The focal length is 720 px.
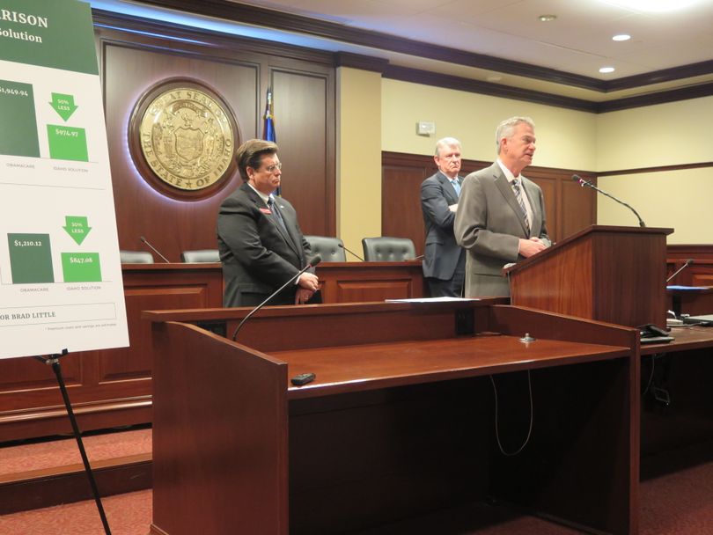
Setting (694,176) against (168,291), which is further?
(694,176)

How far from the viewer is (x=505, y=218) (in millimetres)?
2865

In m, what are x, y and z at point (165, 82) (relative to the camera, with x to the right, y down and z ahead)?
(-1.49, -1.45, 5.66)

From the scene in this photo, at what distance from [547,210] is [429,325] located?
6.53 m

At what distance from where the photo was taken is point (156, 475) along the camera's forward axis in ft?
6.72

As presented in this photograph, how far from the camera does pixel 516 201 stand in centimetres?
289

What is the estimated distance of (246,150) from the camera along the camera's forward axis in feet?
9.75

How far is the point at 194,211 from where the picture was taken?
19.4ft

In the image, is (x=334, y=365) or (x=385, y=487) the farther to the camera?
(x=385, y=487)

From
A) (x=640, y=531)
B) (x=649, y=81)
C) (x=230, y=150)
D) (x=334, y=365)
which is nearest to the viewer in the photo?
(x=334, y=365)

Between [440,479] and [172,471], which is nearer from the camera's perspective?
[172,471]

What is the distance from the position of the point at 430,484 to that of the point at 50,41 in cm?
178

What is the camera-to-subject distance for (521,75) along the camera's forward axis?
7305mm

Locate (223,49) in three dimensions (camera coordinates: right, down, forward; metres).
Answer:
(-1.09, -1.79, 5.93)

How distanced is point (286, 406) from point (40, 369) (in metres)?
2.33

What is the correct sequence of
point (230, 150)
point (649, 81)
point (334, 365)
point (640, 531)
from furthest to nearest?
1. point (649, 81)
2. point (230, 150)
3. point (640, 531)
4. point (334, 365)

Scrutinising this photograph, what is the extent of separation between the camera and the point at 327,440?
224cm

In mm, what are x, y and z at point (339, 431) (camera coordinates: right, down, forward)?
(-54, 512, 2254)

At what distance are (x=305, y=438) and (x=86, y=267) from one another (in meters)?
0.81

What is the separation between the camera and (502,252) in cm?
276

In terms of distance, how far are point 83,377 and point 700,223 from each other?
273 inches

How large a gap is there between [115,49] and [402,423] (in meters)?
4.23

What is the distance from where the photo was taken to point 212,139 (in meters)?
5.89
